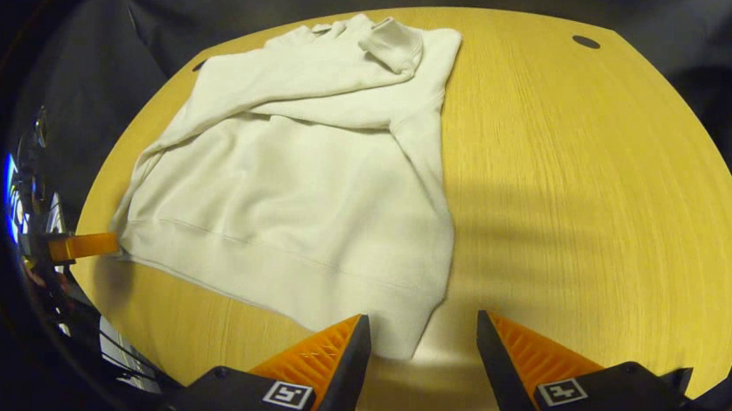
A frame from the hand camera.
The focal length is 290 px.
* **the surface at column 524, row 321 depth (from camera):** 145 mm.
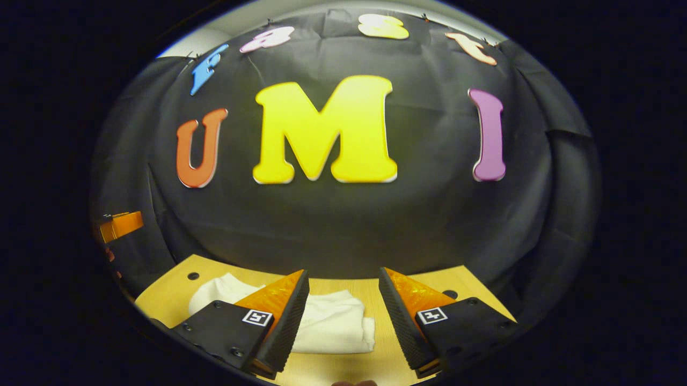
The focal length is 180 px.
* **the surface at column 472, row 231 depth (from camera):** 462 mm.
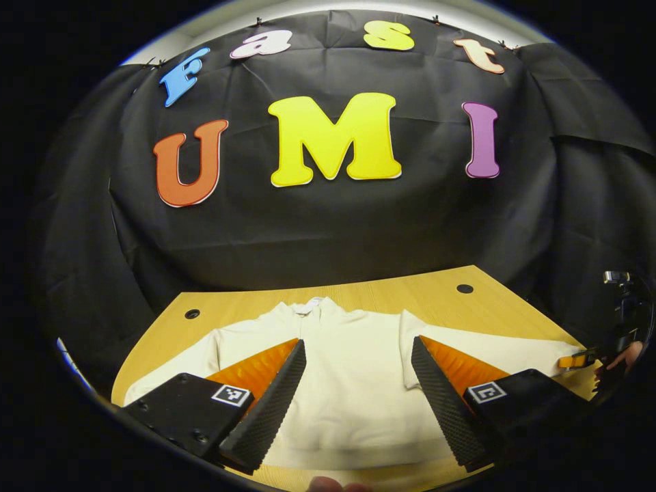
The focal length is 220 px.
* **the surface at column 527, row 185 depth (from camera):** 530 mm.
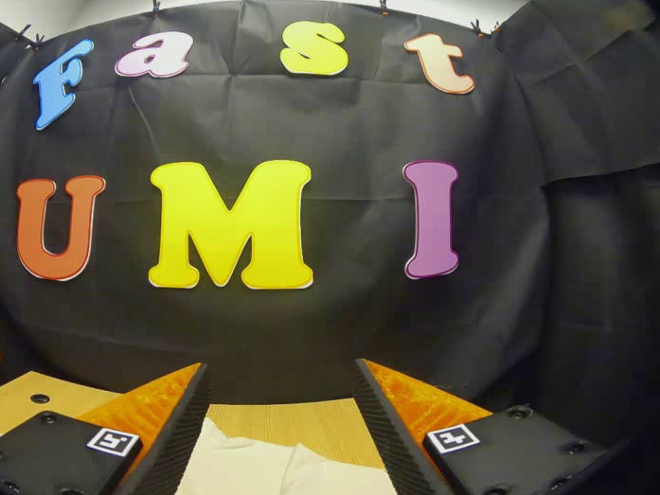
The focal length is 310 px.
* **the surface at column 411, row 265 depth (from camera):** 666 mm.
